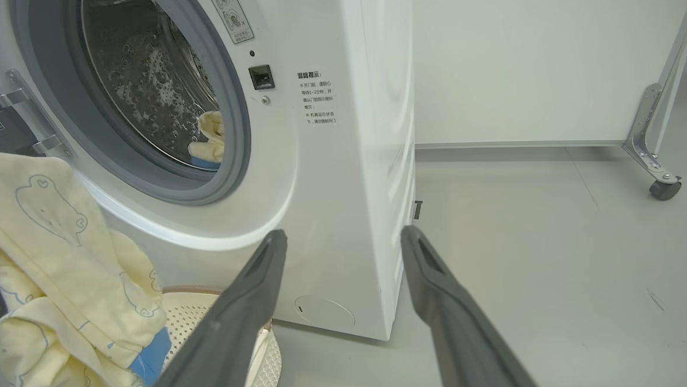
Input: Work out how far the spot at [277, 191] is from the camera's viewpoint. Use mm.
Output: 357 mm
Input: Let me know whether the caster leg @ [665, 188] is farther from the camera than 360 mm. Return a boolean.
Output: true
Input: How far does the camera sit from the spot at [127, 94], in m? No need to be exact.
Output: 0.51 m
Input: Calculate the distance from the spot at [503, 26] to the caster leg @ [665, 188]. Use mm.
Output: 527 mm
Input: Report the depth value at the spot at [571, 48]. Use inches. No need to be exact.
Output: 24 in
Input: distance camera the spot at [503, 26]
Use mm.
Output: 628 mm
